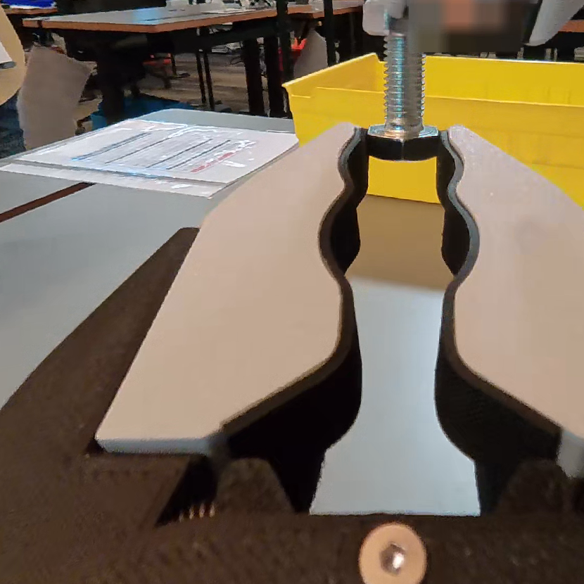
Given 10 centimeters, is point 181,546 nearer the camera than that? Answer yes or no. yes
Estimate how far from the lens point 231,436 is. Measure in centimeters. approx. 7.1 centimeters
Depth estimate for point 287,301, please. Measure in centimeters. approx. 8.5 centimeters
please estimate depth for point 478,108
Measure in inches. approx. 16.3 inches
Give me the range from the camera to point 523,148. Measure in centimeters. approx. 41.5 centimeters
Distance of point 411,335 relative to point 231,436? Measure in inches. approx. 11.1 inches
